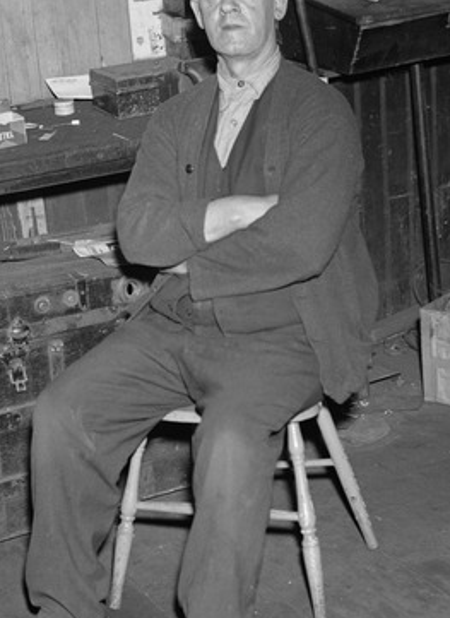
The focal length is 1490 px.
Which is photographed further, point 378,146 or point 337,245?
point 378,146

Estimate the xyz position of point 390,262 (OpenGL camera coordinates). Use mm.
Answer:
(624, 172, -5635)

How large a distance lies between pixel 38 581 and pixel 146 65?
6.04 feet

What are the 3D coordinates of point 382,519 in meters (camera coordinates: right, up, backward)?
(0.44, -0.59, -4.16)

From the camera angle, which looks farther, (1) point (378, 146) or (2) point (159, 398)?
(1) point (378, 146)

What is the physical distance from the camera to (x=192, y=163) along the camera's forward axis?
3.74 meters

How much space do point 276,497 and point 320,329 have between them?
3.16 feet

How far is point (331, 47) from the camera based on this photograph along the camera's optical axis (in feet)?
15.8

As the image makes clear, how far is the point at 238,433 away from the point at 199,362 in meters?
0.30

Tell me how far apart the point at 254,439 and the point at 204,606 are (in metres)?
0.39

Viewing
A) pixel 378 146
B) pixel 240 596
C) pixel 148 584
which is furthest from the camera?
pixel 378 146

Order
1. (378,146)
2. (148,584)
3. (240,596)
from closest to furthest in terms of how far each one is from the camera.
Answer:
(240,596) < (148,584) < (378,146)

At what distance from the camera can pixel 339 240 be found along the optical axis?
3560mm

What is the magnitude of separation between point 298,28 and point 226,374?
177 cm

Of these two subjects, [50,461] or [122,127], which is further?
[122,127]

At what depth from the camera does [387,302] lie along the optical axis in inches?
224

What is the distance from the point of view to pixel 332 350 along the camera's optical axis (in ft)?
11.6

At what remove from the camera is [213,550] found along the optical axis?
10.8 feet

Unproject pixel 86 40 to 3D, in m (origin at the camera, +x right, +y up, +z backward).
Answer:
(-0.44, 0.85, -4.79)

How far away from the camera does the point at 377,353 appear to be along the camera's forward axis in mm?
5401

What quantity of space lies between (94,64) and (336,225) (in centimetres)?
160

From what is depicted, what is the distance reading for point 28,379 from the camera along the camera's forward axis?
414 centimetres

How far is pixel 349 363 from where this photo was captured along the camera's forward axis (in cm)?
355
